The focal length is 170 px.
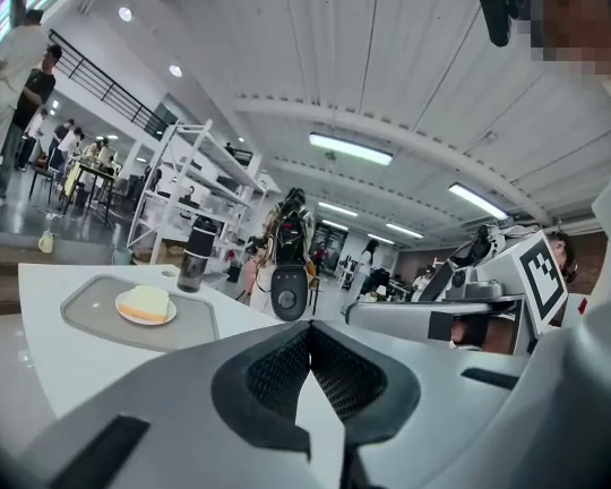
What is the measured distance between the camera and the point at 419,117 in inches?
57.95

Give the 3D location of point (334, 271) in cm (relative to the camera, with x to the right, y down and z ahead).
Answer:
(87.3, 81.6, 514.5)

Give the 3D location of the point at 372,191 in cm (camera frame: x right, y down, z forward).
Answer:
(155.3, -120.8, 367.5)

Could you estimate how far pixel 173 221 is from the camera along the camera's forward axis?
1686 millimetres

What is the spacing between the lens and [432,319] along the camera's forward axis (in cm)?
9.9

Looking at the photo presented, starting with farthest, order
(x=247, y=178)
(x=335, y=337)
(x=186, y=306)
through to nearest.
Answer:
(x=247, y=178) → (x=186, y=306) → (x=335, y=337)

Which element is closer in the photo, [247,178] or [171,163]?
[171,163]

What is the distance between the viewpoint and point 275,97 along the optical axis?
6.488 feet

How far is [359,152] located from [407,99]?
930mm

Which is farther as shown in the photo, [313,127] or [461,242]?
[461,242]

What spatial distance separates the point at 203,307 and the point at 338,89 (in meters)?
2.39

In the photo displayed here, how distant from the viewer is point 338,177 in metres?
3.75

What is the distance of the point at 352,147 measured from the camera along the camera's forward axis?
2083 millimetres

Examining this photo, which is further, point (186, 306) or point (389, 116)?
point (389, 116)

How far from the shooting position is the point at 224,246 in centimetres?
274.6

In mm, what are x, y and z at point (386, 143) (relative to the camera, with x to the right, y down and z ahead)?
(1206, -1505, 2161)

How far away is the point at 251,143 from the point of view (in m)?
3.03

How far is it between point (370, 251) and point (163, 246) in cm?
315.2

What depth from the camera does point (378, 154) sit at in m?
2.02

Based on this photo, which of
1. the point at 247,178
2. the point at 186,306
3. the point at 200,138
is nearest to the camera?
the point at 186,306

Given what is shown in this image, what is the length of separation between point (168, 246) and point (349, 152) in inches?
106.17

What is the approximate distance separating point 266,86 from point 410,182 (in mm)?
2996

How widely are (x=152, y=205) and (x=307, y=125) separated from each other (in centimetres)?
249.1
